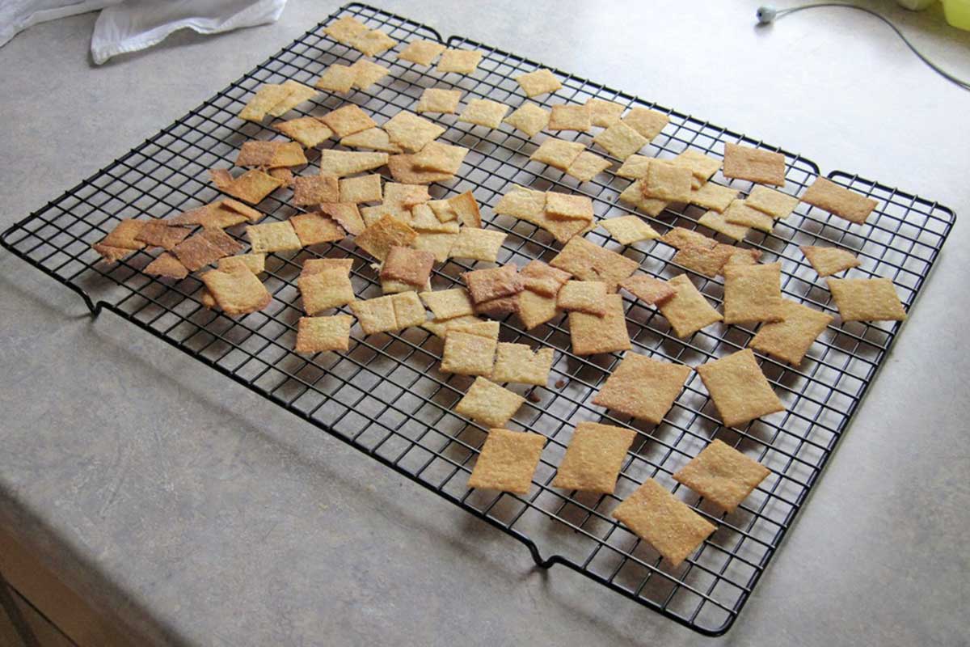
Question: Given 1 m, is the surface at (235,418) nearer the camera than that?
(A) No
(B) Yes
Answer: (B)

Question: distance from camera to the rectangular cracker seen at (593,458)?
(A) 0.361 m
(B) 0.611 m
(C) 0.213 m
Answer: (B)

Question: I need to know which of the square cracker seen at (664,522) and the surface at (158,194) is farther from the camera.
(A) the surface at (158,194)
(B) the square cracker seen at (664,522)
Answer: (A)

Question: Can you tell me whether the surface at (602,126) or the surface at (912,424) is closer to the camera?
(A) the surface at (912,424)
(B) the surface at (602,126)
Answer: (A)

